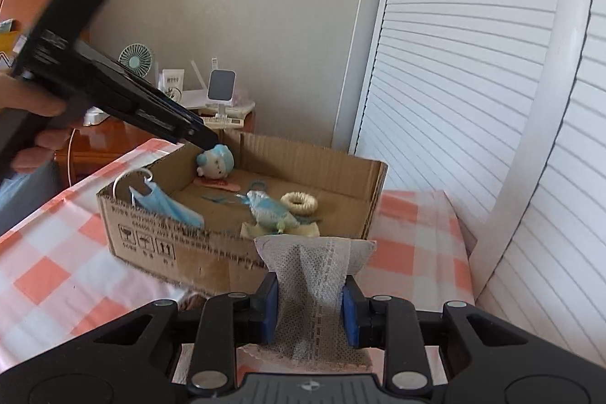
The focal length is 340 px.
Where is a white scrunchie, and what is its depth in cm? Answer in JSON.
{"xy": [300, 202], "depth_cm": 43.3}
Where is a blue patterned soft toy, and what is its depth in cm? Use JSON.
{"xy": [270, 214], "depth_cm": 35.9}
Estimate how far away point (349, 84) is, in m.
1.036
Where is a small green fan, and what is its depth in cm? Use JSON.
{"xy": [136, 59], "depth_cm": 75.3}
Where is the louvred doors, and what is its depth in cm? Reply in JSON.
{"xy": [481, 73], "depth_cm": 46.1}
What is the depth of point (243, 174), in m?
0.499
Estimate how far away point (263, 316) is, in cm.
9.4
